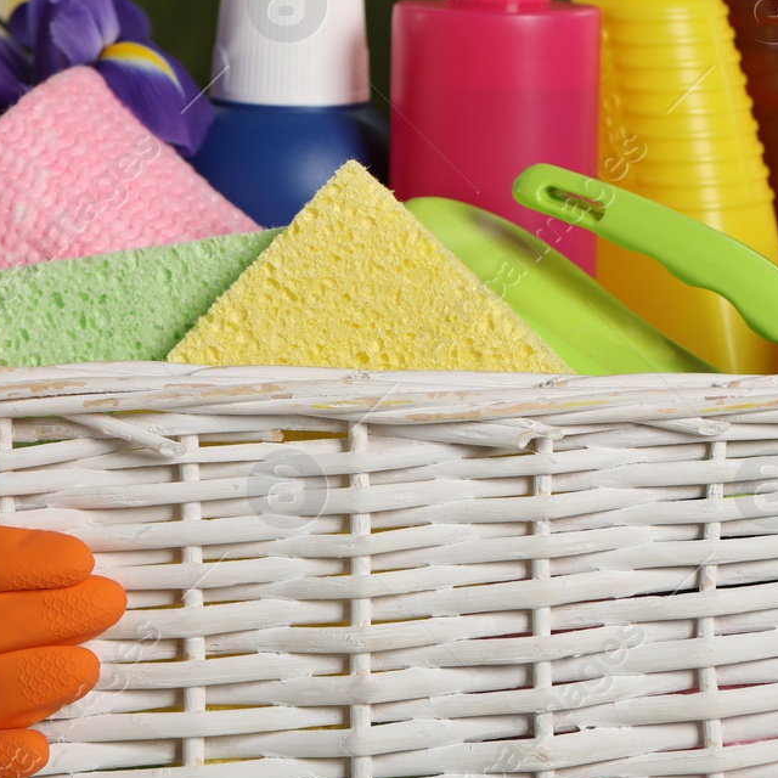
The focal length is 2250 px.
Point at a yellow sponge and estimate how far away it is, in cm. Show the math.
Position in the image: (362, 296)
Endpoints: (230, 288), (561, 361)
Size in the image = sqrt((561 - 230)^2 + (361 - 288)^2) = 339 px
Actual size ≈ 8.7 cm
Depth = focal length * actual size / size in the image = 2250 * 8.7 / 339 = 57.7 cm
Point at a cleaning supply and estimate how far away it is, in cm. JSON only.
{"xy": [653, 1], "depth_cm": 66.4}
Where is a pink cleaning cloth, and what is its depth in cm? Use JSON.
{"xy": [50, 201], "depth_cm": 61.5}
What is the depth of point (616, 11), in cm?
66.8
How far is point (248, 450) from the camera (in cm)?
55.1
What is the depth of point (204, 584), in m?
0.56
